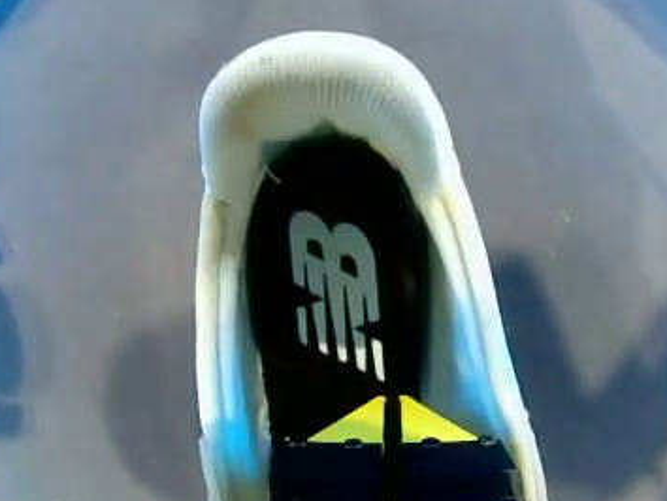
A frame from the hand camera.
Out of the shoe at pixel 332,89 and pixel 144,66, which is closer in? shoe at pixel 332,89
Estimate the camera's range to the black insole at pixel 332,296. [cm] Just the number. 10.8
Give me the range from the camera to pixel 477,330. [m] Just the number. 0.085
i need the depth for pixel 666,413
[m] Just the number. 0.162
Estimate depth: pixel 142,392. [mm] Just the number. 174
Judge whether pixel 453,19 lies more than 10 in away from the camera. Nope.
